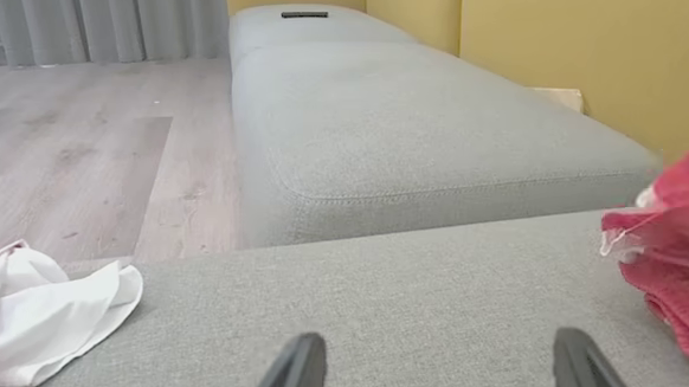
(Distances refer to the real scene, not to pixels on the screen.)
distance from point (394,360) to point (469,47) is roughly 150 cm
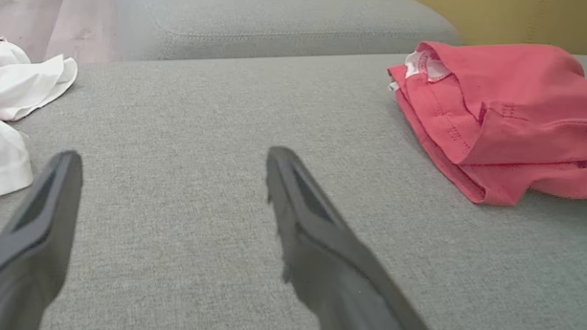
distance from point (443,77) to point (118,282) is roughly 29 cm
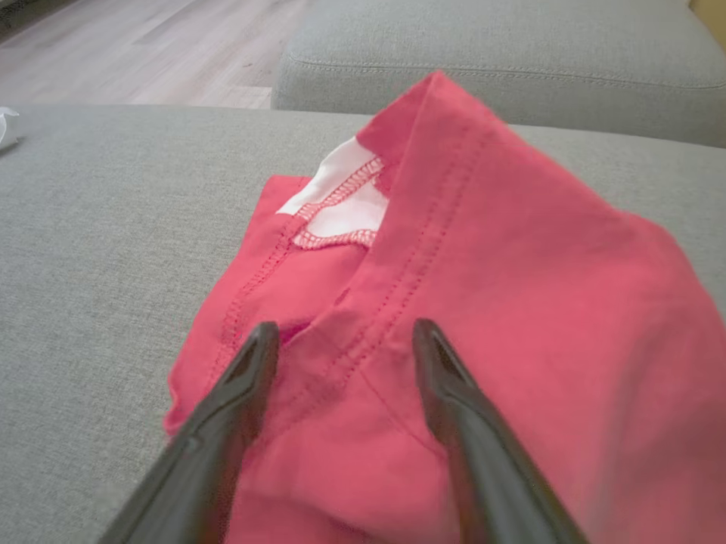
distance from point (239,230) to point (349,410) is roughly 14 cm
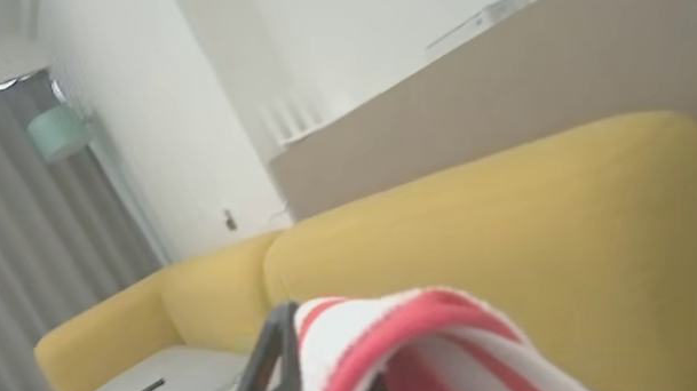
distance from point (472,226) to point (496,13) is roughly 48 cm
